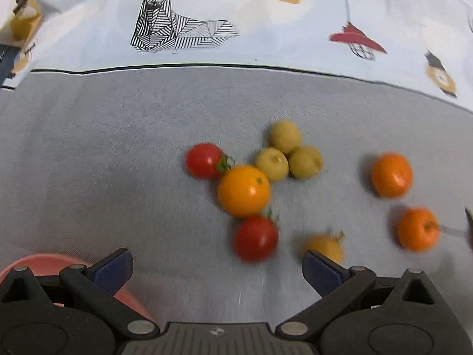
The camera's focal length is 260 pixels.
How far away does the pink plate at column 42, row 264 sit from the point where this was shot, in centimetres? 16 centimetres.
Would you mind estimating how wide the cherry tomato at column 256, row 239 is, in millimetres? My estimate is 29 millimetres.
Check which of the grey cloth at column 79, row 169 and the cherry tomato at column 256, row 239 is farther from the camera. It would be the grey cloth.
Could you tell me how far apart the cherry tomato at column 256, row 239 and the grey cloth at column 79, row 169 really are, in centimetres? That's roughly 16 centimetres.
